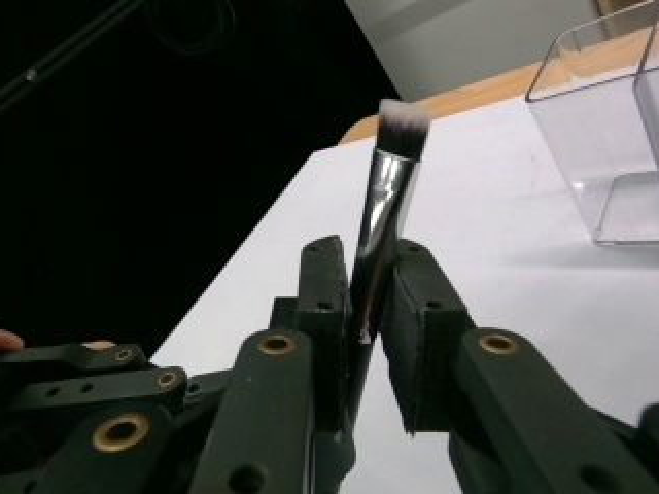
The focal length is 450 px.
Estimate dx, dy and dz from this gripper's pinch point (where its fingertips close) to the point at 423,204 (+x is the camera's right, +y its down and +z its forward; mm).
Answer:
(74, -45, 275)

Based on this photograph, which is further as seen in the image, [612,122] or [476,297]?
[476,297]

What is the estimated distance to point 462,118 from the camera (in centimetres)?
45.3

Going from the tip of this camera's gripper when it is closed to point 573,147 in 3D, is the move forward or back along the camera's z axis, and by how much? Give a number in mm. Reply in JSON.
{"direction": "forward", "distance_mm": 100}

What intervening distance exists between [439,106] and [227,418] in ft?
1.820

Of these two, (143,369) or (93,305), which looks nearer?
(143,369)

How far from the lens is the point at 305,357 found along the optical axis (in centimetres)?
6.5

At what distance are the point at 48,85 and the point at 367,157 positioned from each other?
98.4 cm

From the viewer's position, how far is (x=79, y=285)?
113.3cm

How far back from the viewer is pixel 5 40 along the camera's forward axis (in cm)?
103.6

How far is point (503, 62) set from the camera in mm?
1469

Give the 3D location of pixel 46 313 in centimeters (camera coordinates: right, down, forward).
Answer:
(-69.6, 16.5, 108.4)

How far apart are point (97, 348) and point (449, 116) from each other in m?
0.427

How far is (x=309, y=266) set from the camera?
9.2cm

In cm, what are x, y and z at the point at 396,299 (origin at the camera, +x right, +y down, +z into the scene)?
(1.3, 1.0, 8.6)

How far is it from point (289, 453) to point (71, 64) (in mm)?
1367

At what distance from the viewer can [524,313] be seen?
25.0 cm

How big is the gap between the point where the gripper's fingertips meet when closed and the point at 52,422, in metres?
0.093

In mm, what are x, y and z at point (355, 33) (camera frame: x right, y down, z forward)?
(83, -680, 1422)

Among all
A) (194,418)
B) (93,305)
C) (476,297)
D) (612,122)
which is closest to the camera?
(194,418)

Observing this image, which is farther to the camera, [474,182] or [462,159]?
[462,159]

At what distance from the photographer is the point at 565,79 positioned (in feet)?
0.739

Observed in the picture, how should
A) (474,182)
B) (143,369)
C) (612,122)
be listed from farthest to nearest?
(474,182)
(612,122)
(143,369)

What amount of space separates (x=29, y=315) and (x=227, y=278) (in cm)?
81.5

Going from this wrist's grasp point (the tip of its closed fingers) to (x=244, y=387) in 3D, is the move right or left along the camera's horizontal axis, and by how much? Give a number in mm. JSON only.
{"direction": "left", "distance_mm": 19}

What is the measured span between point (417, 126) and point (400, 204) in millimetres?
16

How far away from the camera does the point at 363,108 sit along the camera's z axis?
5.220ft
